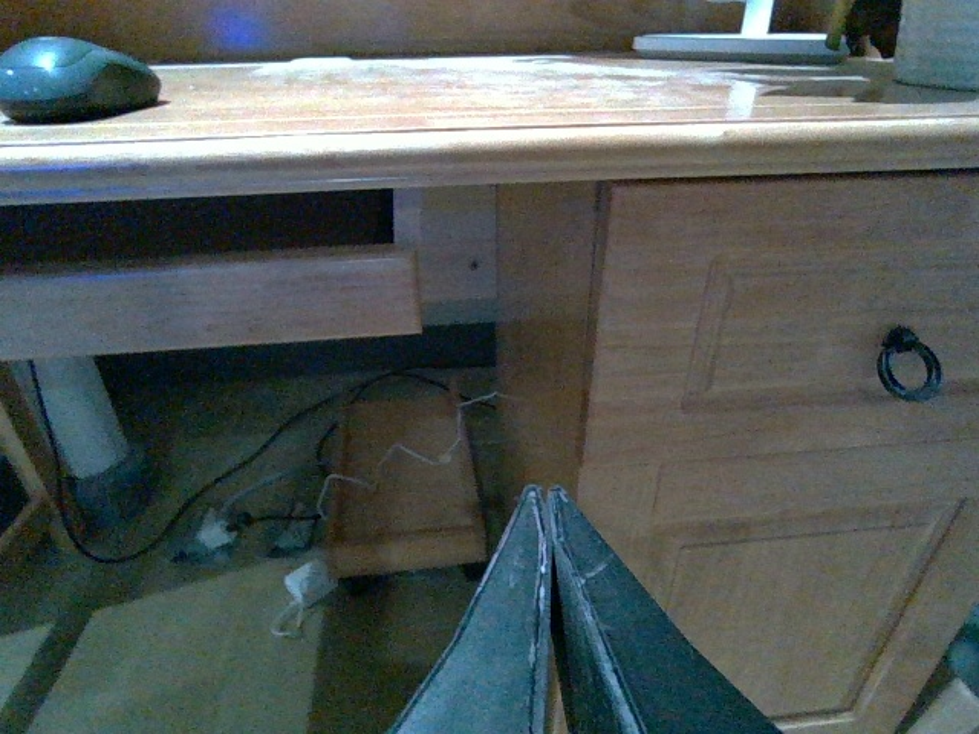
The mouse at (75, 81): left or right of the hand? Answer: Left
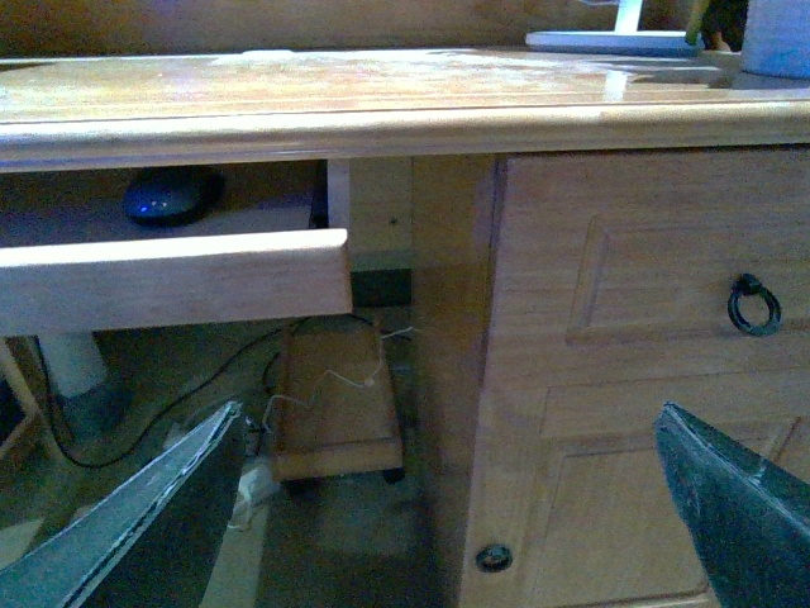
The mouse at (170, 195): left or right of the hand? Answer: Left
